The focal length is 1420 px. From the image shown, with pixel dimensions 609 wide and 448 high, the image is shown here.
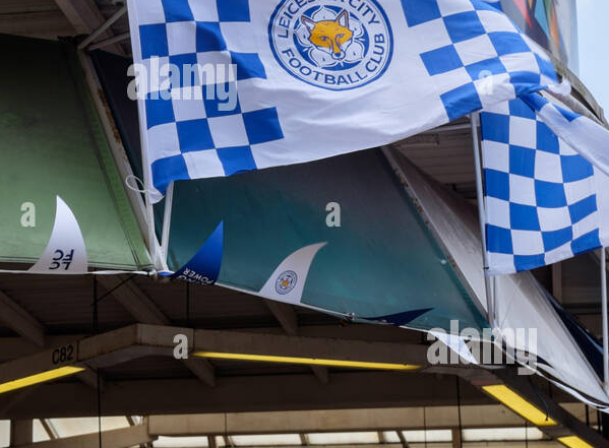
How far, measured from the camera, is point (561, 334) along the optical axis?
1269 centimetres

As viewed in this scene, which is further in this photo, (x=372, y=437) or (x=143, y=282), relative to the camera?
(x=372, y=437)

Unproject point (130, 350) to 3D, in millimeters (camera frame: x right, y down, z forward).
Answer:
(-1526, 1117, 12476)

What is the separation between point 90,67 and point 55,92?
36cm

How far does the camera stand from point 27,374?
12894 mm

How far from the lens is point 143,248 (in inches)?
366

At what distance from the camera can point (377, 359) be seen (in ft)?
41.8

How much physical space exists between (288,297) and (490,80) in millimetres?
2124

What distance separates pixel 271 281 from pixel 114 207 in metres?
1.23

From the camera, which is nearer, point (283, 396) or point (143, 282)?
point (143, 282)

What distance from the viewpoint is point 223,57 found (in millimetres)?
8800

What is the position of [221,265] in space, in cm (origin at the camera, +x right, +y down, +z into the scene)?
(-55, 28, 946)

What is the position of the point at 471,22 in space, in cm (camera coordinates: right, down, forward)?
(108, -131, 929)

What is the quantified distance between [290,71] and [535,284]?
17.0ft

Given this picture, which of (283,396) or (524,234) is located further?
(283,396)

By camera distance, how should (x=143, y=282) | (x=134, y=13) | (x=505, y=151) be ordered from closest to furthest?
(x=134, y=13) → (x=505, y=151) → (x=143, y=282)

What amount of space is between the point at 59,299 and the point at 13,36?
15.7ft

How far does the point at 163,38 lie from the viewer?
872cm

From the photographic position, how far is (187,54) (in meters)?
8.76

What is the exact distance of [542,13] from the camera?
13.2 meters

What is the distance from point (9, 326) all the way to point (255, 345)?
3307 mm

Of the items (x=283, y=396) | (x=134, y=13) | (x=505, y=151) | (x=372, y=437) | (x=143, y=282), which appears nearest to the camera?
(x=134, y=13)

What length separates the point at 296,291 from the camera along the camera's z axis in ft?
32.9
